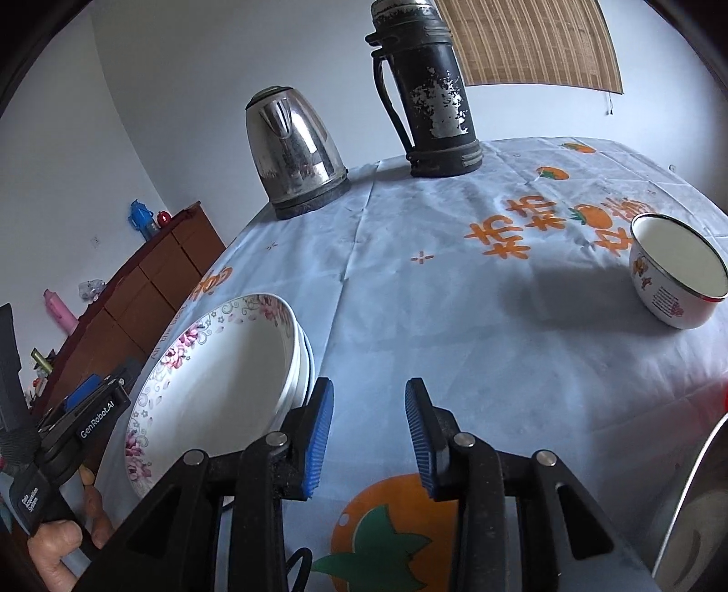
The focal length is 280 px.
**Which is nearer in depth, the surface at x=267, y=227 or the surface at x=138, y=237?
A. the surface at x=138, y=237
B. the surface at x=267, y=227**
B

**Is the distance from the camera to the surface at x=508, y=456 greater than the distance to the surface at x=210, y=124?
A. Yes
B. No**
B

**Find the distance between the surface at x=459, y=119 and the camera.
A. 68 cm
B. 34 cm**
B

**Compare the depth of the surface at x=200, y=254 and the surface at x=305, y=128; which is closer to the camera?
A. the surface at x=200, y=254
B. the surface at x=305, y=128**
B

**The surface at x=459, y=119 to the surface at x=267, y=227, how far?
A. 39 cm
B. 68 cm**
A

